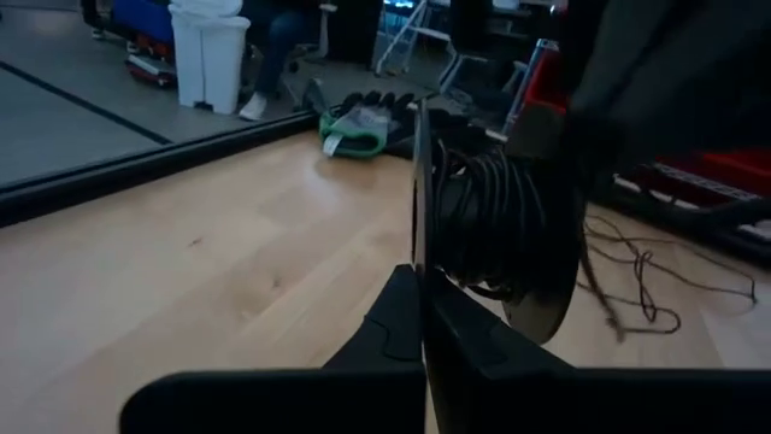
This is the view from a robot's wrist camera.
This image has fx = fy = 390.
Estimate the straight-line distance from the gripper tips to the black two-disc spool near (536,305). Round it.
~3 cm

